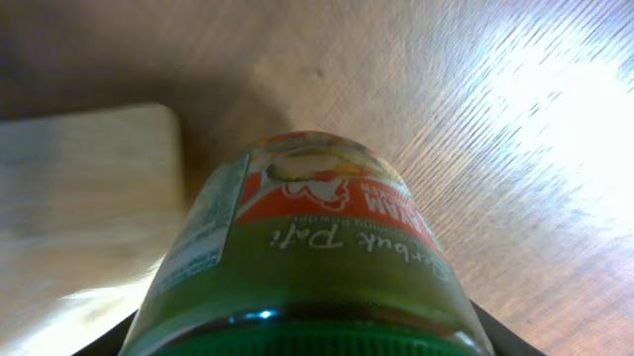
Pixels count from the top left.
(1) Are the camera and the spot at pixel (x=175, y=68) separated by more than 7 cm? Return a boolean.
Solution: true
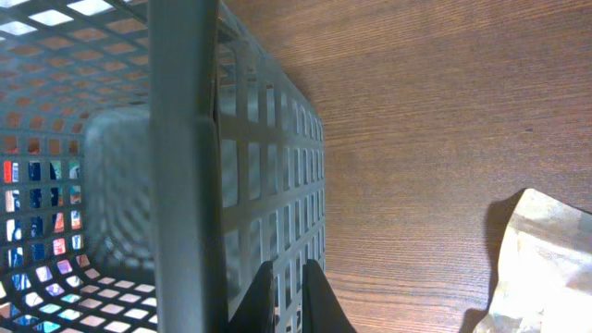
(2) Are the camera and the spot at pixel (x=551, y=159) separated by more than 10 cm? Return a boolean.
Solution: true
